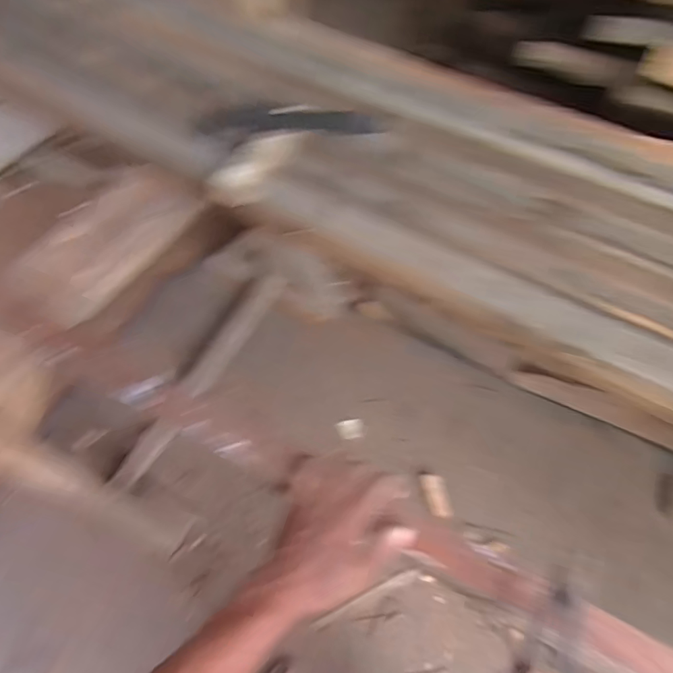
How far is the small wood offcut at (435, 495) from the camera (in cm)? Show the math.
Edges: (428, 472), (442, 518)
Physical size ~ 13.5 cm
Size in the image = sqrt((442 - 428)**2 + (518 - 472)**2) = 48 px
Focal length ~ 470 px
Depth = focal length * physical size / size in the image = 470 * 13.5 / 48 = 132.2 cm
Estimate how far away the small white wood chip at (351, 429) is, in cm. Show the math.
Edges: (335, 427), (364, 427)
Physical size ~ 8.5 cm
Size in the image = 364 - 335 = 29 px
Depth = focal length * physical size / size in the image = 470 * 8.5 / 29 = 137.8 cm
